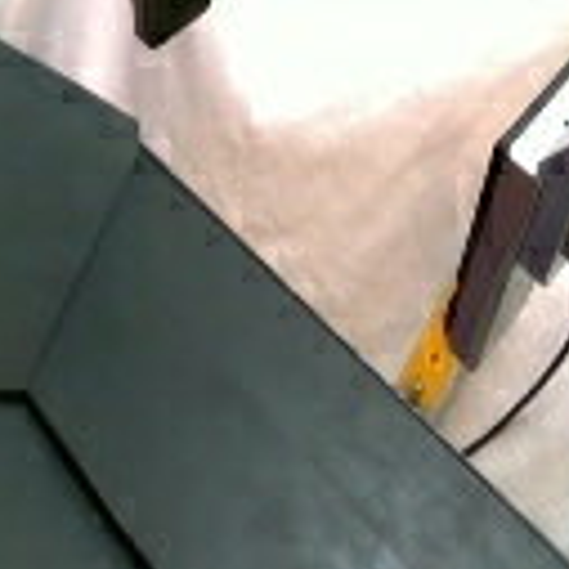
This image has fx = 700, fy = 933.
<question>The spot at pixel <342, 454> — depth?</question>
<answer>Roughly 19.7 inches from the viewpoint.</answer>
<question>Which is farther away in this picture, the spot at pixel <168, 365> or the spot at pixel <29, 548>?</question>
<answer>The spot at pixel <168, 365> lies farther out.</answer>
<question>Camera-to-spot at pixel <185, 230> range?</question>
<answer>About 23.9 inches.</answer>
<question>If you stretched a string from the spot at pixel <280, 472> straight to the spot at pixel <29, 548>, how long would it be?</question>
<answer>About 6.7 inches.</answer>
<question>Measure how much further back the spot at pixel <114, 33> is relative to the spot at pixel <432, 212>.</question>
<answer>It's 7.1 inches deeper.</answer>
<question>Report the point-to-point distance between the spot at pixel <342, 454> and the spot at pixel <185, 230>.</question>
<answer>I'd say 8.2 inches.</answer>
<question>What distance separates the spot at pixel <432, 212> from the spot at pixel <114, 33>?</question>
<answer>Close to 16.1 inches.</answer>
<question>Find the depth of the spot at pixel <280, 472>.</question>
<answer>The spot at pixel <280, 472> sits about 19.3 inches away.</answer>
